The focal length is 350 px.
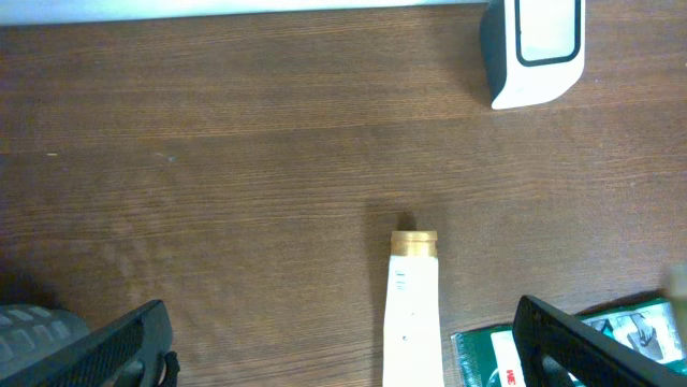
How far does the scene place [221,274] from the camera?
37.8cm

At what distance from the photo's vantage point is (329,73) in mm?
417

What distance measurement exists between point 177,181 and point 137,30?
18.8cm

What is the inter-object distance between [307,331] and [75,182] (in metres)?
0.303

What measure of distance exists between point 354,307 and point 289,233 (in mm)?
109

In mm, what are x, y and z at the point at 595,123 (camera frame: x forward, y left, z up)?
(434, -314, 89)

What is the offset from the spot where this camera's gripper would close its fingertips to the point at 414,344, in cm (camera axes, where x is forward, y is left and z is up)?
(25.5, -7.1, -11.8)

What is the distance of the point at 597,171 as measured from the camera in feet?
1.395

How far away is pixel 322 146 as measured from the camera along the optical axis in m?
0.405

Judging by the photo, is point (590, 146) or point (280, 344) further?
point (590, 146)

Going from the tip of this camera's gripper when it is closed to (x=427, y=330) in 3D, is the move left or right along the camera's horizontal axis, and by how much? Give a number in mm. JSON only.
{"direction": "right", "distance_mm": 83}

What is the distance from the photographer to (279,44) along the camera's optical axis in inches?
16.43

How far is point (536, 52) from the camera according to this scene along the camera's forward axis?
1.189ft

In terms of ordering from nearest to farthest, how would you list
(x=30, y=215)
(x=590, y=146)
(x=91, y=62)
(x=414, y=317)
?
1. (x=414, y=317)
2. (x=30, y=215)
3. (x=91, y=62)
4. (x=590, y=146)

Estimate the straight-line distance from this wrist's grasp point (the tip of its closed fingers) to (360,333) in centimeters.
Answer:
30.9

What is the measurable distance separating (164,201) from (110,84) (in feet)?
0.500

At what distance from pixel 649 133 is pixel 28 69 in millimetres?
751

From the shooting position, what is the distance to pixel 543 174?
16.51 inches

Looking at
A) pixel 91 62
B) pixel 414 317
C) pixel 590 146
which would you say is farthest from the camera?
pixel 590 146

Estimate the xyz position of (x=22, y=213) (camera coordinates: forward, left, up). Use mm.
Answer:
(372, 348, -21)

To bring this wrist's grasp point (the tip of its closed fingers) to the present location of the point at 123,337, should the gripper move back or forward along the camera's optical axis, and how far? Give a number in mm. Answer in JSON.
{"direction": "back", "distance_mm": 20}

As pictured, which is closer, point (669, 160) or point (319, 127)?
point (319, 127)

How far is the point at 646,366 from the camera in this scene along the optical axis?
63mm

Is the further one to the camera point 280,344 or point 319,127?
point 319,127

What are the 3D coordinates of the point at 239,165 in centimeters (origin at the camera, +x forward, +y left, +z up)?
(39.5, 11.9, 3.3)

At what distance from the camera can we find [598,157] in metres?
0.428

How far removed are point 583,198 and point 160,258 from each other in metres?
0.495
